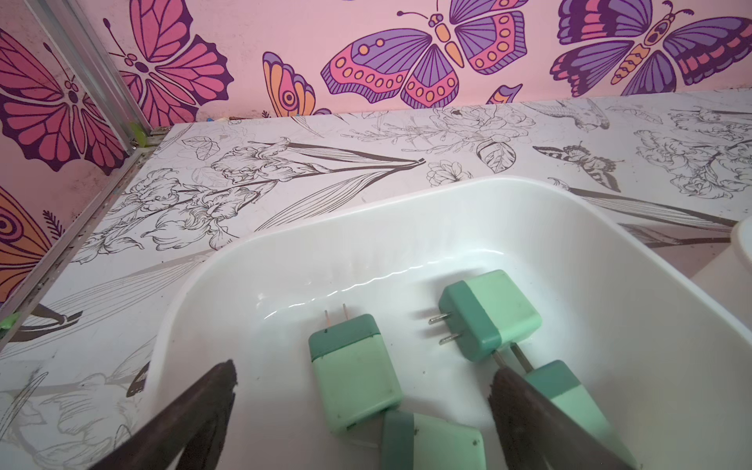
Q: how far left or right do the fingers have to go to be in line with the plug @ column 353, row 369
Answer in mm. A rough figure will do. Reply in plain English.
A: That's 5 millimeters to the left.
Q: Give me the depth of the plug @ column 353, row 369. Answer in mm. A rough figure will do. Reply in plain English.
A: I'd say 141 millimeters.
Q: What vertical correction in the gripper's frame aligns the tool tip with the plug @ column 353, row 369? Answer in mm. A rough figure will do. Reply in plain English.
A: It's 38 millimeters down.
